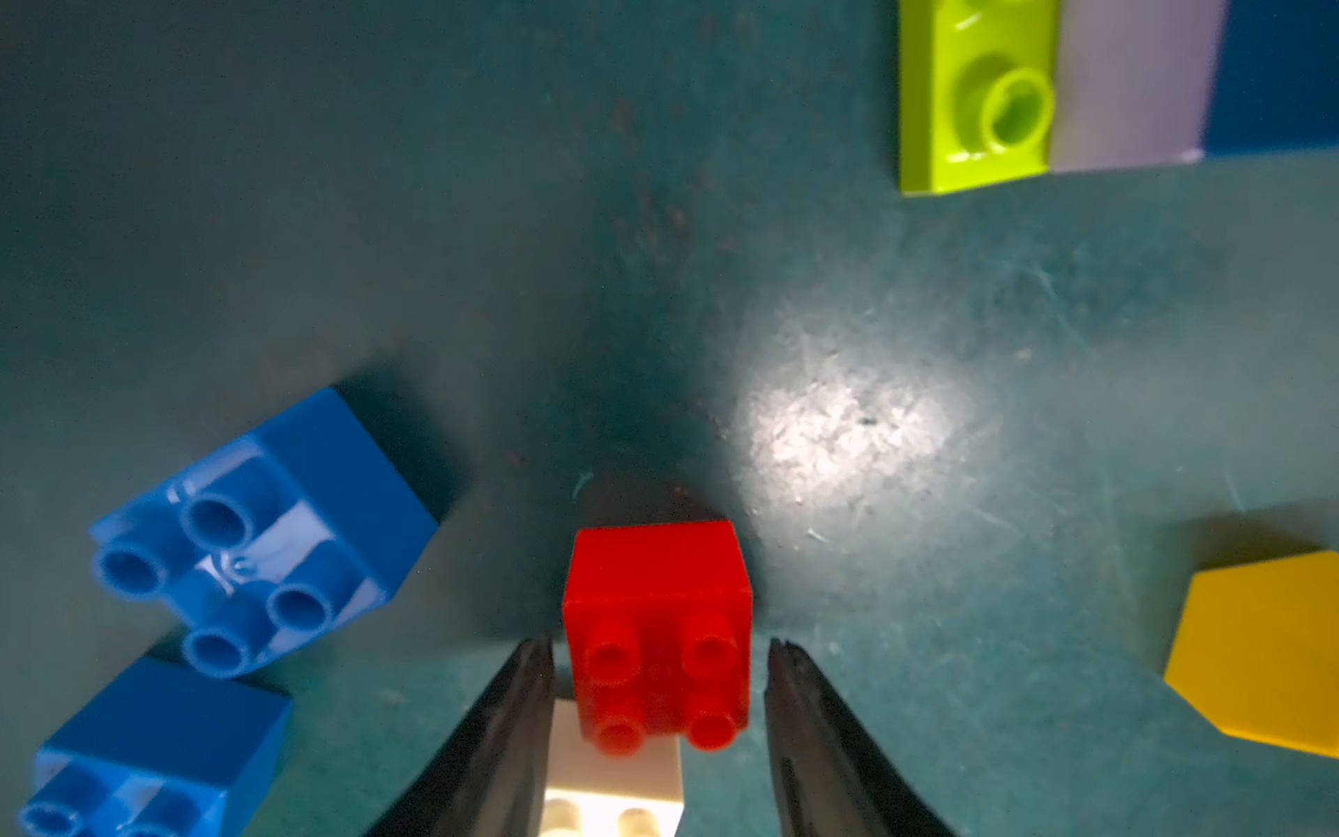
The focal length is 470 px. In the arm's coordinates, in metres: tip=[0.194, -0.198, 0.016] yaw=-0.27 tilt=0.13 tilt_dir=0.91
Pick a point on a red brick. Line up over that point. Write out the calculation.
Red brick: pixel (657, 637)
Where the gripper would land: (663, 672)
Error right in the picture ~ -0.002 m
Error up in the picture ~ 0.021 m
Picture right, in the arm's axes = (cos(yaw), sin(yaw)) = (cos(-0.27), sin(-0.27)) = (0.964, -0.267)
Picture up, in the arm's axes = (-sin(yaw), cos(yaw)) = (0.267, 0.964)
Move = error right * picture right + error up * picture up = -0.002 * (0.964, -0.267) + 0.021 * (0.267, 0.964) = (0.004, 0.021) m
Goal = tip + move = (0.194, -0.198) + (0.004, 0.021) = (0.198, -0.177) m
Distance to move = sqrt(0.004**2 + 0.021**2) = 0.021 m
Lined up already (within 0.02 m)? 0.021 >= 0.02, so no
